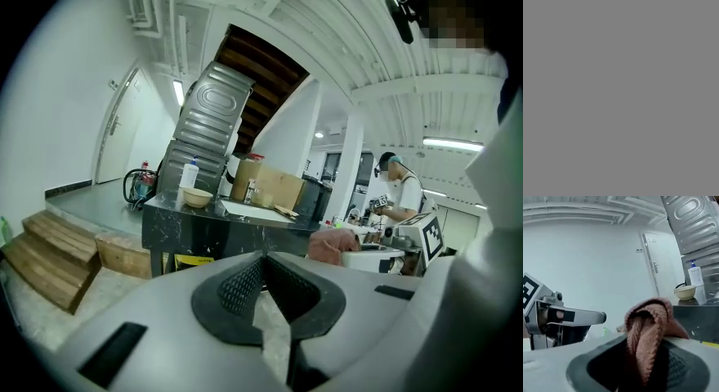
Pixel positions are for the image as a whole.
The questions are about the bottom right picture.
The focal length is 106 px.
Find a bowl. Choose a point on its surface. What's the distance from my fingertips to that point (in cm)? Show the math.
Where the fingertips would meet: pixel (630, 330), depth ≈ 10.7 cm
Bowl: pixel (685, 292), depth ≈ 45.4 cm
Forward = object depth - fingertip depth = 45.4 - 10.7 = 34.7 cm
Right of the fingertips ≈ 22.5 cm
Down from the fingertips ≈ -0.3 cm
Total distance = √(forward² + right² + down²) = √(34.7² + 22.5² + (-0.3)²) = 41.4 cm
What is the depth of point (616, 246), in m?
2.38
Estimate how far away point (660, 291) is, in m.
2.88
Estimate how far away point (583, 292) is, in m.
1.87
